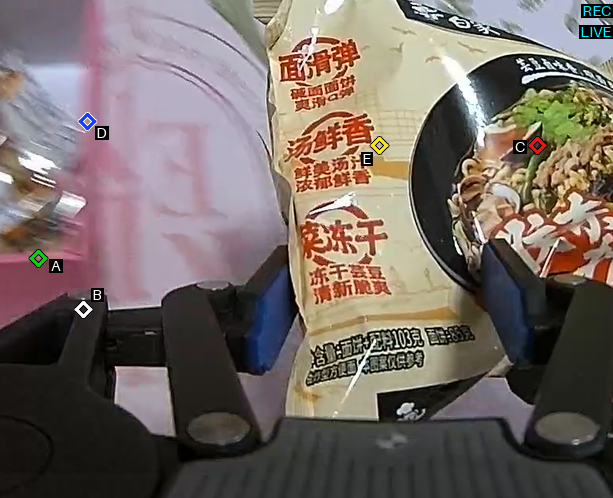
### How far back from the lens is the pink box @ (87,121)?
0.265 meters.

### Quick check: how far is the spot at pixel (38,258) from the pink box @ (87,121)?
About 0.073 meters, straight-line.

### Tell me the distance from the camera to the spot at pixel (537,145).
Around 0.163 meters.

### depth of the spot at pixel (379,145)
The spot at pixel (379,145) sits about 0.155 meters away.

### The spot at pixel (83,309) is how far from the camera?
Close to 0.097 meters.

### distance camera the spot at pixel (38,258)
0.231 meters, roughly.

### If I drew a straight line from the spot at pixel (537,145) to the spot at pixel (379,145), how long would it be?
The distance is about 0.048 meters.

